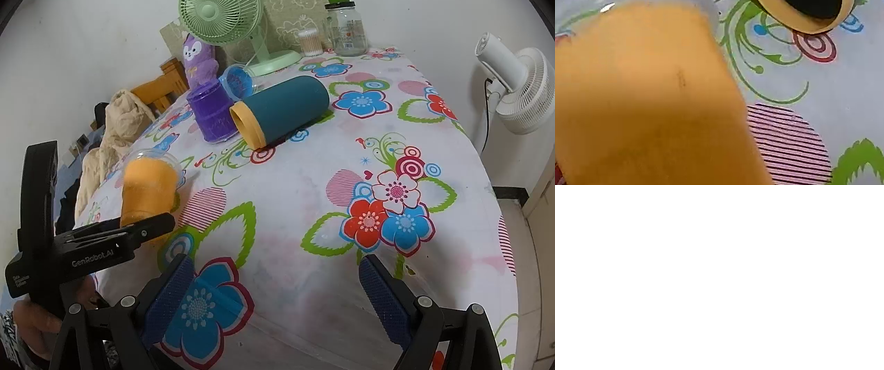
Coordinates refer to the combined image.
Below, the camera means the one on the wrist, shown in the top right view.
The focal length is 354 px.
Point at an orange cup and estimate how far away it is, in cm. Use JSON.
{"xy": [648, 132], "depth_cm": 8.4}
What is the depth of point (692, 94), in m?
0.084
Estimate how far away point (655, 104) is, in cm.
8.3
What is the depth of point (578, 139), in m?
0.090
